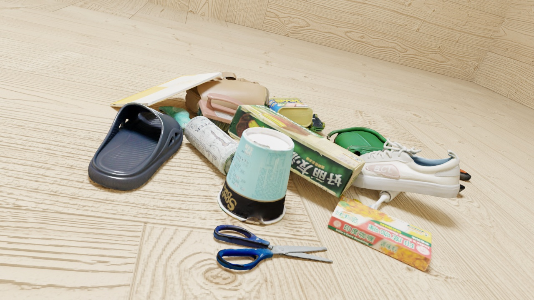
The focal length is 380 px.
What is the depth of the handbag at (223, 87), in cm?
92.0
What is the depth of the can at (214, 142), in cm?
70.4
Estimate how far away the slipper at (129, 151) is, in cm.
65.1
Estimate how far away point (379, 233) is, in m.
0.598
